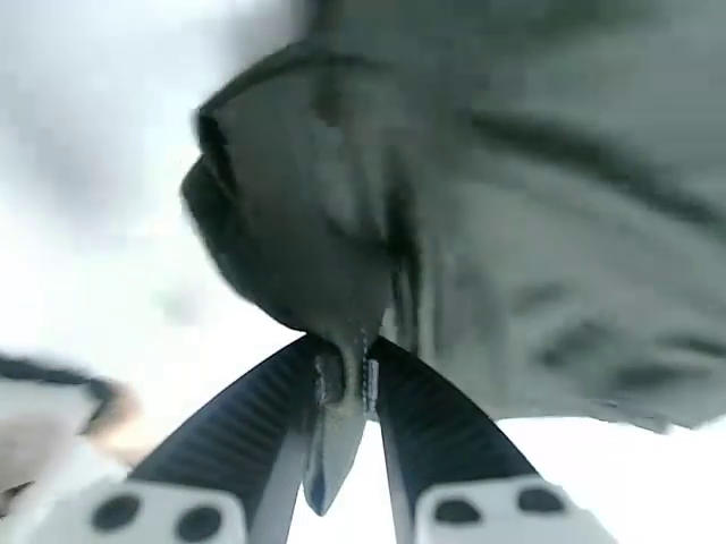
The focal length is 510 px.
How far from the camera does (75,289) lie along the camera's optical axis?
0.166 m

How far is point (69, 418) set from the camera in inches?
7.08

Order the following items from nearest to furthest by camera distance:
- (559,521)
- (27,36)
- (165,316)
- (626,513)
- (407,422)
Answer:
(559,521) → (407,422) → (27,36) → (165,316) → (626,513)

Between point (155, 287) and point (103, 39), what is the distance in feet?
0.240

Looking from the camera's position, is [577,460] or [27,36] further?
[577,460]

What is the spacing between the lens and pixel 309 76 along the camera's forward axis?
136 mm

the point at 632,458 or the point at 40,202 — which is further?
the point at 632,458

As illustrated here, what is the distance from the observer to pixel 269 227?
148mm

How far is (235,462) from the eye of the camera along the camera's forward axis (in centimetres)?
8.6

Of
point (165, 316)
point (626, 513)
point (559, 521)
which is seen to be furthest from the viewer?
point (626, 513)

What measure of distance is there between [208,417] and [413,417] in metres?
0.039

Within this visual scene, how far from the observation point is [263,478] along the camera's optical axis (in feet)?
0.274

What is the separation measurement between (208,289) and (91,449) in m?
0.085

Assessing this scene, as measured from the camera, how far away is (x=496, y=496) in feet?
0.250

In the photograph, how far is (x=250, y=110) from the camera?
0.456 feet

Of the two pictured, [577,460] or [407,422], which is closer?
[407,422]

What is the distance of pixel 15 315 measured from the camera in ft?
0.560

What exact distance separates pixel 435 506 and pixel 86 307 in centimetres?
14.2

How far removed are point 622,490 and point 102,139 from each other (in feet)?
0.726

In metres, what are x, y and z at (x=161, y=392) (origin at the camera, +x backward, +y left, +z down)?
(-0.184, 0.076, 0.043)

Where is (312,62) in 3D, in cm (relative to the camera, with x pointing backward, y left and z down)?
(-13.4, 1.6, -5.5)

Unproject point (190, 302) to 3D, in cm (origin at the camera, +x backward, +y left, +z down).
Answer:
(-16.8, 6.1, 1.0)

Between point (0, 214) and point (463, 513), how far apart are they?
16.0 centimetres
